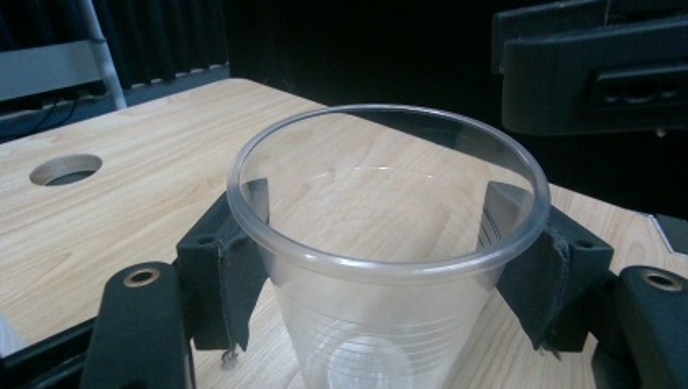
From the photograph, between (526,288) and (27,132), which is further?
(27,132)

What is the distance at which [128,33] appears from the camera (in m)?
1.884

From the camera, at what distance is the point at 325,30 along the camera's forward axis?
1.104 meters

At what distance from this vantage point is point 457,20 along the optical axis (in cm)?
80.7

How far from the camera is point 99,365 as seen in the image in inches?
1.88

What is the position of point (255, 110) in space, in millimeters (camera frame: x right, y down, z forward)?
(-101, -96, 407)

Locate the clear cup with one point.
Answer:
(381,245)

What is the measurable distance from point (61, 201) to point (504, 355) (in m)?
0.308

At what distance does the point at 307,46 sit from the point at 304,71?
0.087 meters

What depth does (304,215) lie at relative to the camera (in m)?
0.107

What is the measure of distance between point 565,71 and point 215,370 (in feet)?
0.580

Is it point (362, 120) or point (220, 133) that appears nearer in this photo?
point (362, 120)

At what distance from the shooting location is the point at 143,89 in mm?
2016

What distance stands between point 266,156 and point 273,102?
1.175 feet

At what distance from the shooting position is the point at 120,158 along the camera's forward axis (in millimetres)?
310

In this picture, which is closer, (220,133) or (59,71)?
(220,133)

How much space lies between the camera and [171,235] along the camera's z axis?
0.236 meters

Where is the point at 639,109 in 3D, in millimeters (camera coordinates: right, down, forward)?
(67, -19, 81)
